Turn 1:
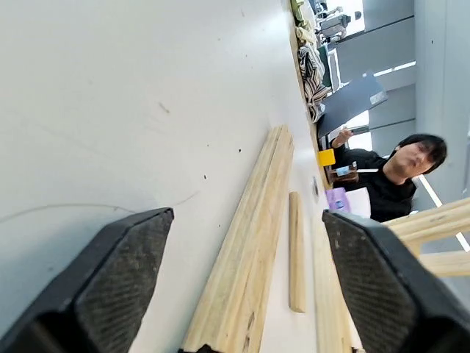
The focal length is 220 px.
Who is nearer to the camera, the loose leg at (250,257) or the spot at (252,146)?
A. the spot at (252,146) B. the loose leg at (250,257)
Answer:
B. the loose leg at (250,257)
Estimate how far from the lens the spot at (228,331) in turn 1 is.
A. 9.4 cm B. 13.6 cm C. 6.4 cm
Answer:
A. 9.4 cm
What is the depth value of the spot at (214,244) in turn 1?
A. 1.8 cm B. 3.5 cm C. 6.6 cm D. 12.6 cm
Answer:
D. 12.6 cm
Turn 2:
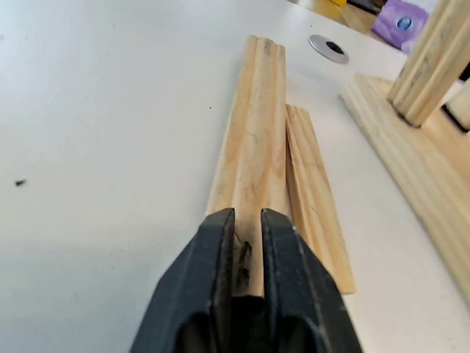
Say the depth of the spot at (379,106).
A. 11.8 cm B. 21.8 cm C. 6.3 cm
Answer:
B. 21.8 cm
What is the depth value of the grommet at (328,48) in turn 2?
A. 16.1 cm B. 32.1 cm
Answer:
B. 32.1 cm
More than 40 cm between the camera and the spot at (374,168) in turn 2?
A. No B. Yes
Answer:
A. No
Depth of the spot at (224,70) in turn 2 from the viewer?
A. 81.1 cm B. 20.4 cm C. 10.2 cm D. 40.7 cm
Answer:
B. 20.4 cm
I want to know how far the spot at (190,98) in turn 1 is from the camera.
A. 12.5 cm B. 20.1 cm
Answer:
A. 12.5 cm
